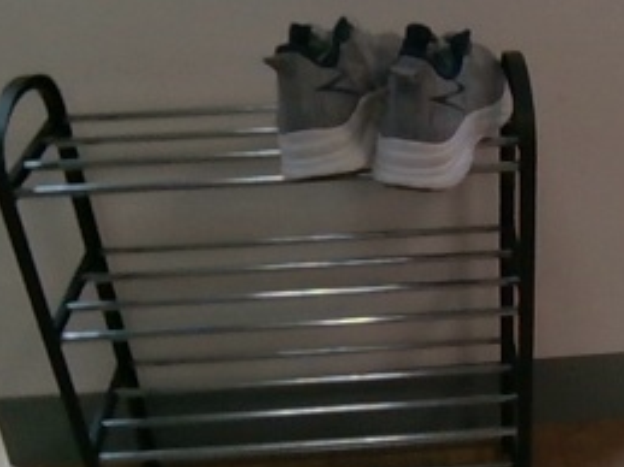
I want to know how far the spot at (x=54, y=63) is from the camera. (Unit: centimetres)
roughly 99.0 centimeters
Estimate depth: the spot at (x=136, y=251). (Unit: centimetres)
roughly 109.6 centimeters
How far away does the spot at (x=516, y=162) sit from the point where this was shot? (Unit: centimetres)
roughly 90.8 centimeters
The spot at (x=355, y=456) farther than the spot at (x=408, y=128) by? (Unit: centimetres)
roughly 40.0 centimeters
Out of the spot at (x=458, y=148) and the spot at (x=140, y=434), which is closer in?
the spot at (x=458, y=148)
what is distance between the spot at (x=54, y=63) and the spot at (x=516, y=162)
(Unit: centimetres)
roughly 45.3 centimeters
